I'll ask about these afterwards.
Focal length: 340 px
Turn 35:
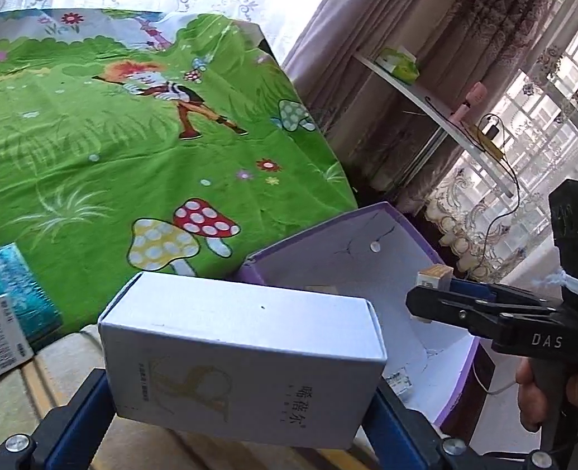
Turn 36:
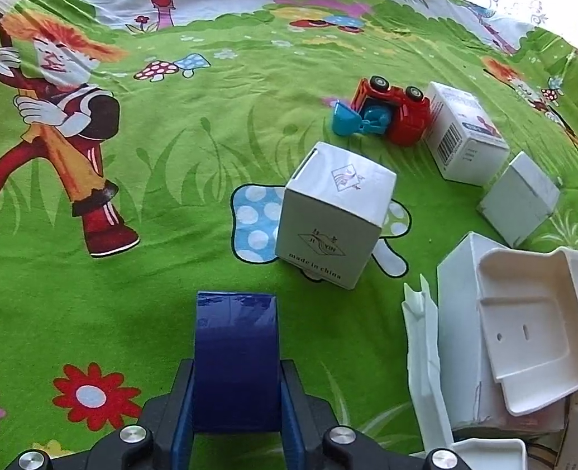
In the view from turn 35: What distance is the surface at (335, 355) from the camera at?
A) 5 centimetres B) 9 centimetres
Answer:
B
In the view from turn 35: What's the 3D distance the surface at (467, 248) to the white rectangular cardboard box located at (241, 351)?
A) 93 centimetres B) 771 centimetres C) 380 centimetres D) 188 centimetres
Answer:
D
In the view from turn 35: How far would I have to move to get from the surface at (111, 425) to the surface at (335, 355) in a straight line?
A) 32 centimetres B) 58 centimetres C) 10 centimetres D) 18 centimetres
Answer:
C
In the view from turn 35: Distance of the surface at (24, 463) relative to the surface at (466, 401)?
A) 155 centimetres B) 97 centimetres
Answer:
A
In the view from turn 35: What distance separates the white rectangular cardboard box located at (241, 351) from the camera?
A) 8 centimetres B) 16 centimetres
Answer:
A
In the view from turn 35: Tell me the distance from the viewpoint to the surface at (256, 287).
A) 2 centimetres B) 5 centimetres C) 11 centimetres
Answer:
C
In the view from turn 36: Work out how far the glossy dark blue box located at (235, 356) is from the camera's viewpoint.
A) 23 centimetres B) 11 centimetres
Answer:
B
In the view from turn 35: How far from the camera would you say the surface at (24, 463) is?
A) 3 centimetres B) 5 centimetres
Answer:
B
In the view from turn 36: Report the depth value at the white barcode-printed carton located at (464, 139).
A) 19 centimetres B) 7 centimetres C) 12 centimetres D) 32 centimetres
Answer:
A
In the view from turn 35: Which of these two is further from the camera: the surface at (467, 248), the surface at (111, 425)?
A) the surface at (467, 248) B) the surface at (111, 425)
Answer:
A
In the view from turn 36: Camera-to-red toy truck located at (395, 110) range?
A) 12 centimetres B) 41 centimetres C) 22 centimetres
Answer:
C
